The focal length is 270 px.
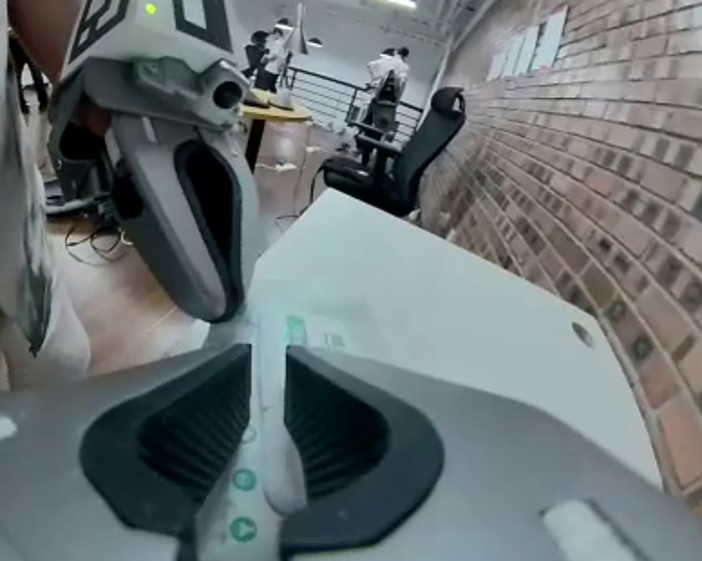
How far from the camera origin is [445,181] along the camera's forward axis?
6.742 feet

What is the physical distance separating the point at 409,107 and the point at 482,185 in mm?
3647

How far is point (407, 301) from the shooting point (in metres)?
0.308

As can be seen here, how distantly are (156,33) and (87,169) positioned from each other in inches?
3.28

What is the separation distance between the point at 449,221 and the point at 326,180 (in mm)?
787

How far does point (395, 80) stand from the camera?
304.2 centimetres

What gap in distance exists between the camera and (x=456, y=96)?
1.225 m

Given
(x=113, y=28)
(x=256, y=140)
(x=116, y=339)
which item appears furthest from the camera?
(x=256, y=140)

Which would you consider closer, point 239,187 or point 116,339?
point 239,187

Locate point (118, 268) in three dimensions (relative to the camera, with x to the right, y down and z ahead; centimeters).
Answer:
(-111.6, -0.1, 102.9)

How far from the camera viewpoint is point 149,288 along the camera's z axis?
1.051 meters

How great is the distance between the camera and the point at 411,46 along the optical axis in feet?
11.680

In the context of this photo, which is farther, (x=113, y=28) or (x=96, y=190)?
(x=96, y=190)

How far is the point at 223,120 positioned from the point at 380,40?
16.832 ft

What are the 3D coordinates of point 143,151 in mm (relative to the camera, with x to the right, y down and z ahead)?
(-85, -52, 83)

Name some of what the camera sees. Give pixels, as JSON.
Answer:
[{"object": "pack", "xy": [246, 482]}]

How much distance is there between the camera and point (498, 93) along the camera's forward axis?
1.425 meters

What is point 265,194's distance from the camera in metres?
1.852
